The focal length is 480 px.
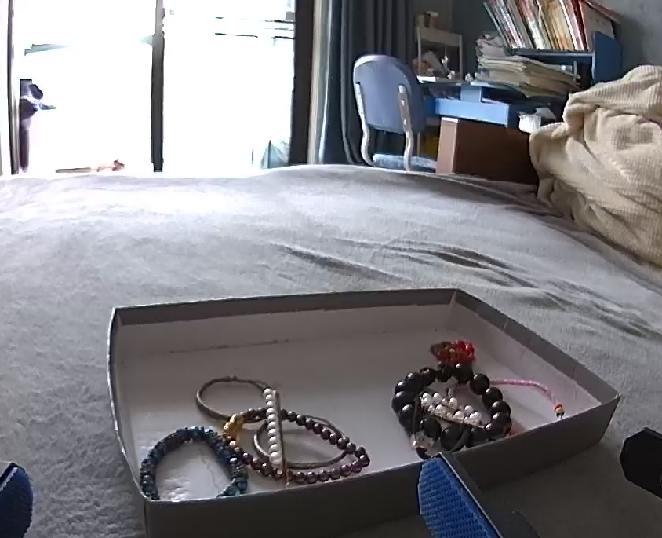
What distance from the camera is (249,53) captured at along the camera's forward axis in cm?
257.3

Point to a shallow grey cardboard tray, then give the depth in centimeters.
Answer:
(274,521), 16.3 centimeters

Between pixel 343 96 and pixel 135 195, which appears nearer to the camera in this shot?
pixel 135 195

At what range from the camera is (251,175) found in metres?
1.108

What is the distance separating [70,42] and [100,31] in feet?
0.680

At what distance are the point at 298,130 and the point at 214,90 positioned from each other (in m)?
0.537

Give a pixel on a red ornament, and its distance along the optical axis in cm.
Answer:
[454, 351], 35.4 cm

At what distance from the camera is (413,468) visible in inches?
7.27

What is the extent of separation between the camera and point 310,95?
8.580 feet

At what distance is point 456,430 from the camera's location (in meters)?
0.258

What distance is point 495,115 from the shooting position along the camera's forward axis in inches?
63.86

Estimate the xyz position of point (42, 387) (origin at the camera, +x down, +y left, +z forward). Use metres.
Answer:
(0.071, 0.176, 0.252)

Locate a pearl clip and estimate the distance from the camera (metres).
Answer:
(278,438), 0.236 metres

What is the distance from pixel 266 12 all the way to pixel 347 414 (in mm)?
2743

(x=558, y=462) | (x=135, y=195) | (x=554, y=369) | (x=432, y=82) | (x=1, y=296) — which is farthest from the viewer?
(x=432, y=82)

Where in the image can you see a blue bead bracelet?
(193, 466)

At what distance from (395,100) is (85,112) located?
2040 millimetres

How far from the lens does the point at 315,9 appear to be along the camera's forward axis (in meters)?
2.438

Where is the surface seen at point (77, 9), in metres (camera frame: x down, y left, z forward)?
(-1.626, 1.404, 2.317)

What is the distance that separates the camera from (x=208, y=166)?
2748 millimetres

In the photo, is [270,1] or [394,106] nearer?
[394,106]
